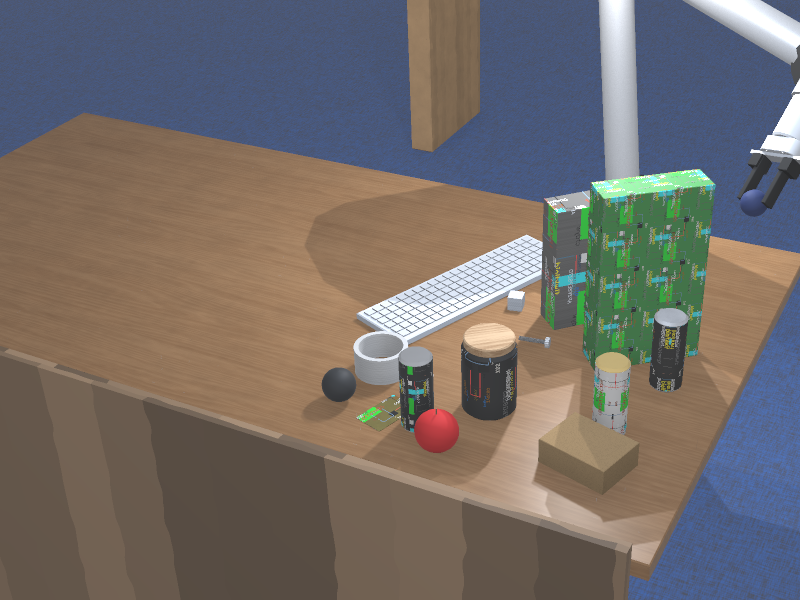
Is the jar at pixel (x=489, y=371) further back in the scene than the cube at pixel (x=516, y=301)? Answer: No
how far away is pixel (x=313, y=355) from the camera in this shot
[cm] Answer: Approximately 212cm
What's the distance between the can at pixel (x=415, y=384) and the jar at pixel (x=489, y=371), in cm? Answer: Approximately 12cm
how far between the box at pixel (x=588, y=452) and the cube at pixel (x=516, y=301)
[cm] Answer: Approximately 48cm
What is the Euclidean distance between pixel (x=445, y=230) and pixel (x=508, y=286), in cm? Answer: Approximately 28cm
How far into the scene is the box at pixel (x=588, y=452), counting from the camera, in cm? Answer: Approximately 180cm
